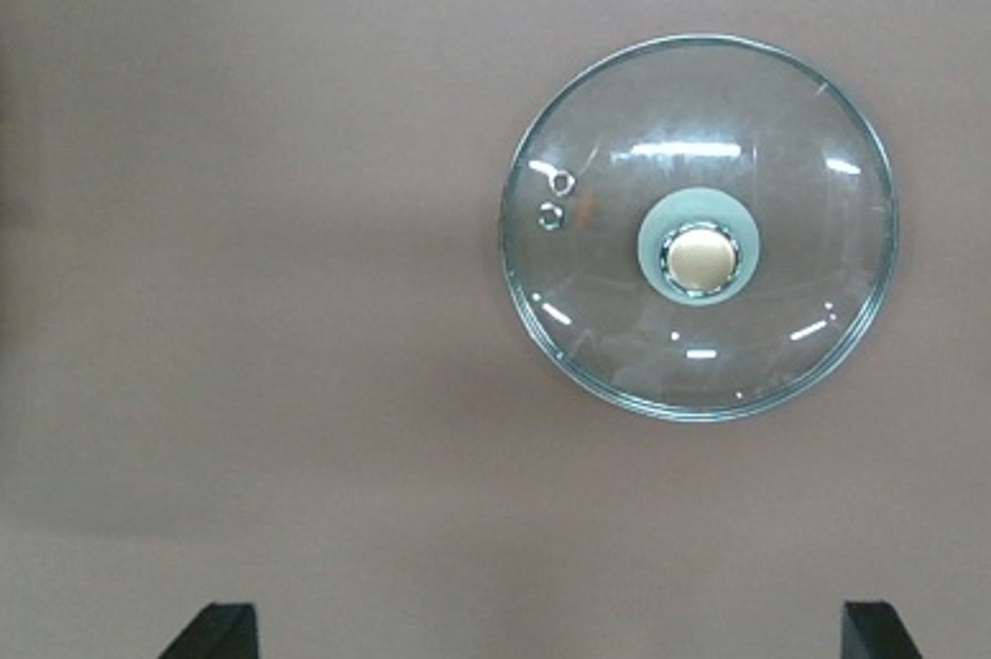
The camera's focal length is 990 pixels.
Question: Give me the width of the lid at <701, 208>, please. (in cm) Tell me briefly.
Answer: My estimate is 23.6 centimeters.

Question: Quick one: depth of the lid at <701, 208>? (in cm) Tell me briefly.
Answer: Around 58.3 centimeters.

